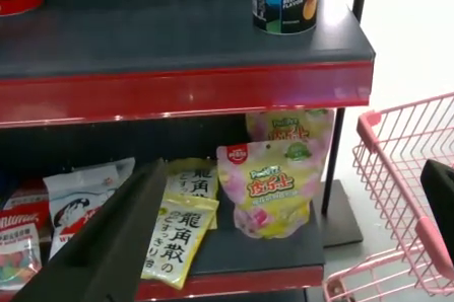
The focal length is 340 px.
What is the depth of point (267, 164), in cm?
54.7
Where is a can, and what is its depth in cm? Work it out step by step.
Pixel: (284, 15)
Edge pixels: (254, 16), (316, 16)
Size in the image = 316 - 254 = 62 px
Physical size ~ 5.8 cm
Depth = focal length * physical size / size in the image = 340 * 5.8 / 62 = 31.8 cm
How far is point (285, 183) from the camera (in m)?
0.561
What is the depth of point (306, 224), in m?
0.659
